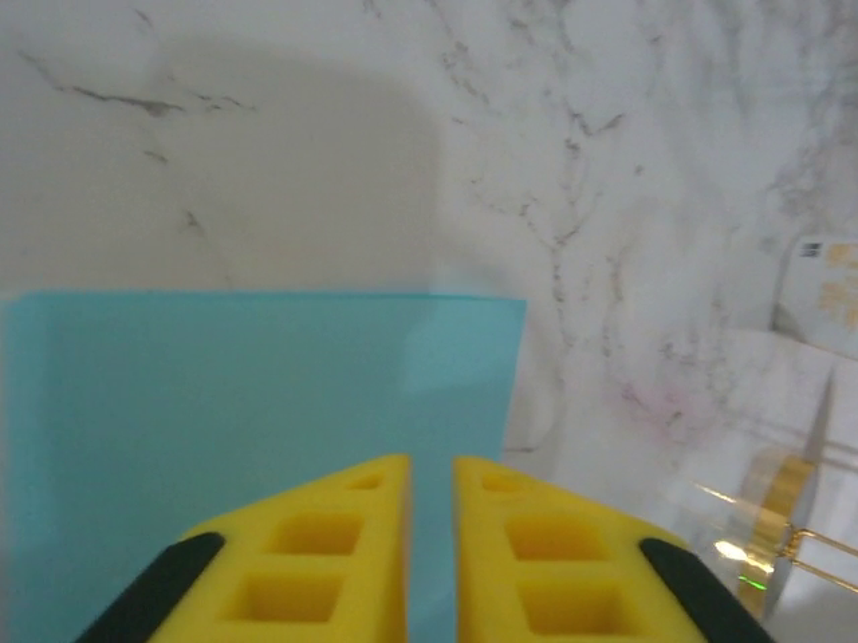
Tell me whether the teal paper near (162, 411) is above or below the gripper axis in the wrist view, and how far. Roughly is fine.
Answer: 0.02 m up relative to the gripper axis.
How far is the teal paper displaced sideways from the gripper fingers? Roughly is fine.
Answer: Roughly 0.04 m left for the teal paper.
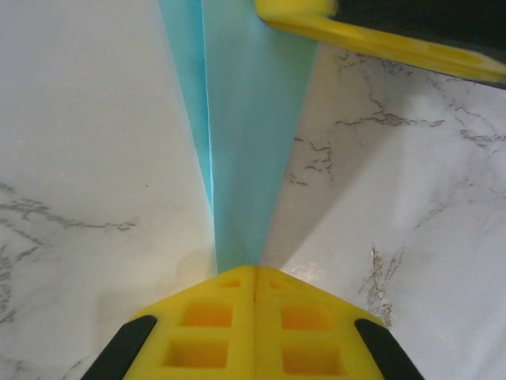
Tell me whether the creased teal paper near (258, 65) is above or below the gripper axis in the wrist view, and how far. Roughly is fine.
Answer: 0.06 m up relative to the gripper axis.
